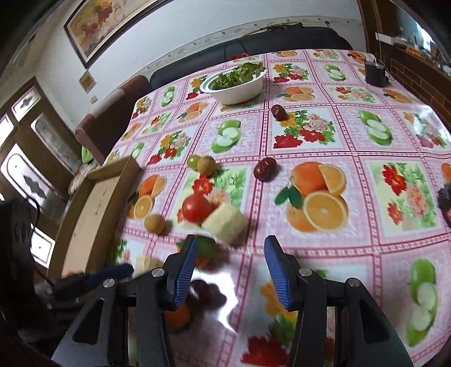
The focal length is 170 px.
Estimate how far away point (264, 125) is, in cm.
25.9
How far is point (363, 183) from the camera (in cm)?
14.9
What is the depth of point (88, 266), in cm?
16.4
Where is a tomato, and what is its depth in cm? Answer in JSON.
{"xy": [196, 208], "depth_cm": 17.7}
